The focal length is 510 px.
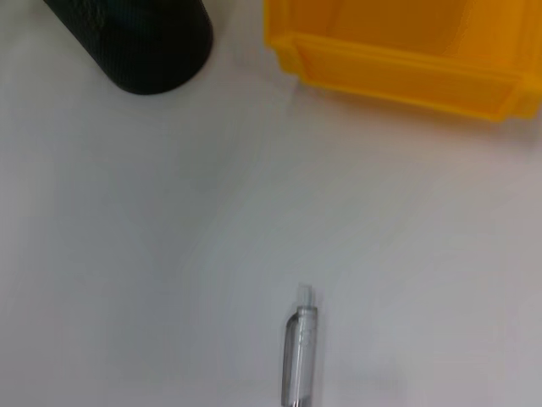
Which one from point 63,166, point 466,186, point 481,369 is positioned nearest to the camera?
point 481,369

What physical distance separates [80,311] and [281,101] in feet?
0.56

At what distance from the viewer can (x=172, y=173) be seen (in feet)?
1.03

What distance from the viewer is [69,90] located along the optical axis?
13.83 inches

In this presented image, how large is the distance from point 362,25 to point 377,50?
0.280 ft

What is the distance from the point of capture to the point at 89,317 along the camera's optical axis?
293mm

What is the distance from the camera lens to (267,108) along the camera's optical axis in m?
0.32

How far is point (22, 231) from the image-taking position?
320 millimetres

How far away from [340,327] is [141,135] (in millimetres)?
173

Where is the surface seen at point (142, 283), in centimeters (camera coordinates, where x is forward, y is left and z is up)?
(29.4, 7.7, -4.5)

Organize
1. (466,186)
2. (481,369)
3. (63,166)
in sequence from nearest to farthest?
1. (481,369)
2. (466,186)
3. (63,166)

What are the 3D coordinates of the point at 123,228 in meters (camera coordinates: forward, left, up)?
(0.308, 0.092, -0.014)

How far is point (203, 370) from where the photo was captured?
0.27 meters

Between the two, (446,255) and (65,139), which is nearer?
(446,255)

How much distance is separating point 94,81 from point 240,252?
0.16 m

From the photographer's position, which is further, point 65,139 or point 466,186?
point 65,139

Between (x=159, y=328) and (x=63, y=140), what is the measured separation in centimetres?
14.4

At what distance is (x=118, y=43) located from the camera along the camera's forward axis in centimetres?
28.5

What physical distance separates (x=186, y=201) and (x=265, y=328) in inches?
3.53

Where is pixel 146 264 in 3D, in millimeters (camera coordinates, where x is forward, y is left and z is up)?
(298, 75, -35)

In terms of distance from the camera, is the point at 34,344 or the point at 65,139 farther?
the point at 65,139

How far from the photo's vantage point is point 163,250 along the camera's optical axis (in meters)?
0.30

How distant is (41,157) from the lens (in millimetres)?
336
